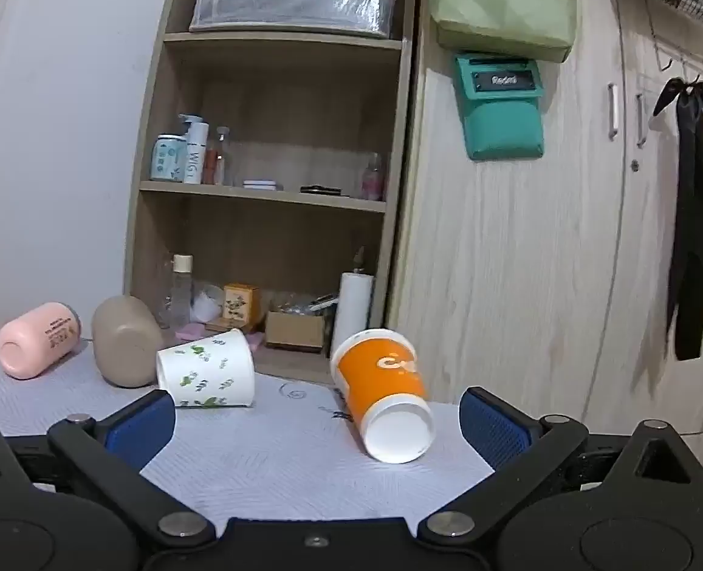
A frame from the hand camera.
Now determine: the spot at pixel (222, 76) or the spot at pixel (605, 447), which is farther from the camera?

the spot at pixel (222, 76)

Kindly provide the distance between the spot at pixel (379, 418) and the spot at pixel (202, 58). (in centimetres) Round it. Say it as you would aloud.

eighty centimetres

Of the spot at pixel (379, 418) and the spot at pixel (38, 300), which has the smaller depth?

the spot at pixel (379, 418)

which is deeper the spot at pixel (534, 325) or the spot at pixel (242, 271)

the spot at pixel (242, 271)

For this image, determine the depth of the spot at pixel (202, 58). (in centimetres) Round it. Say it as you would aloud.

eighty centimetres

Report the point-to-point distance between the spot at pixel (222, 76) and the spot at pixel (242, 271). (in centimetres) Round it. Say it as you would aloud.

forty-six centimetres

